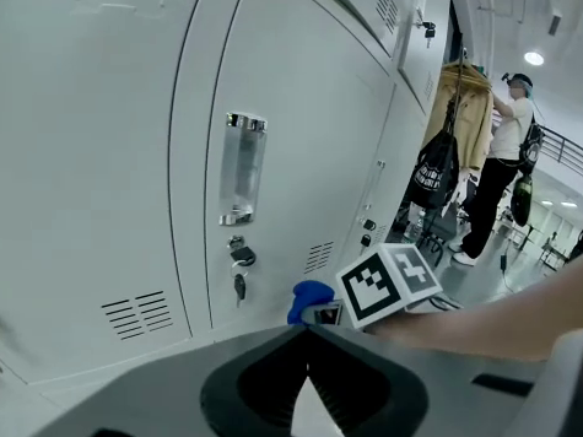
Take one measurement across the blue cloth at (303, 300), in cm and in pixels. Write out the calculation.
True span ≈ 7.4 cm
Edges: (289, 312), (325, 284)
Span in the image = √((325 − 289)² + (312 − 284)²) = 46 px
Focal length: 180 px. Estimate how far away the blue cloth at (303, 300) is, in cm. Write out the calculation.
Distance = focal length × true span / span in the image = 180 × 7.4 / 46 = 29.0 cm
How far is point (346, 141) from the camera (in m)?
0.249
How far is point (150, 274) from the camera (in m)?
0.142
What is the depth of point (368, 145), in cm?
29.0
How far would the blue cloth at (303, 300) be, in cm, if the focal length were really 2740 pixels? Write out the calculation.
Distance = focal length × true span / span in the image = 2740 × 7.4 / 46 = 440.8 cm
